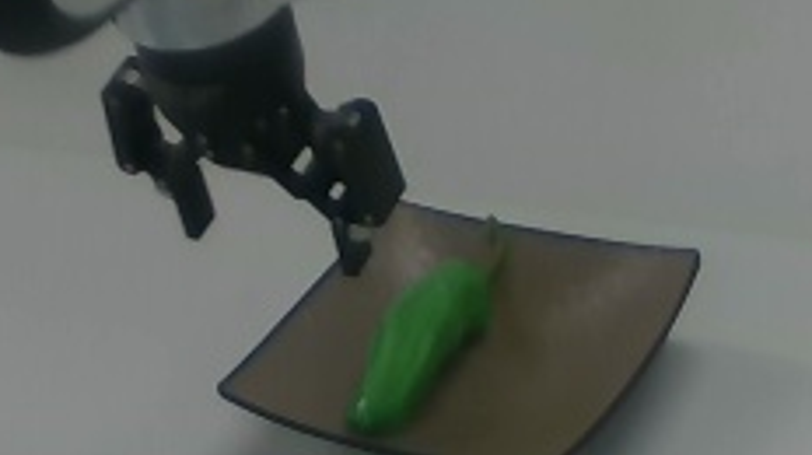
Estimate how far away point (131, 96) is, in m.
1.032
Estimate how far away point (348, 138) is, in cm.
97.4
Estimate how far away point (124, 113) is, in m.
1.035
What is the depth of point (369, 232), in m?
1.038
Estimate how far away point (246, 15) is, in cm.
92.5
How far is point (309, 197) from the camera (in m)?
1.010
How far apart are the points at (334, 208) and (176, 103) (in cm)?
9.7
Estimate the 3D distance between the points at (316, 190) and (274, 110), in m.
0.053
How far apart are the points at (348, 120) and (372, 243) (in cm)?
8.8
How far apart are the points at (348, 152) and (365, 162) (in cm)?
1.3
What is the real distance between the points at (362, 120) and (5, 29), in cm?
21.2
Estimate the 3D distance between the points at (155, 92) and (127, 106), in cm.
6.0
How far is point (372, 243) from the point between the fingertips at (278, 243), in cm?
5.8
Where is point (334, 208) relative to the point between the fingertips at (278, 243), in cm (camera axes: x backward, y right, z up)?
6.5, 2.9, 1.5
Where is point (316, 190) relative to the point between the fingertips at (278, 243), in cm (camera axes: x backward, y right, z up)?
6.9, 2.1, 2.3
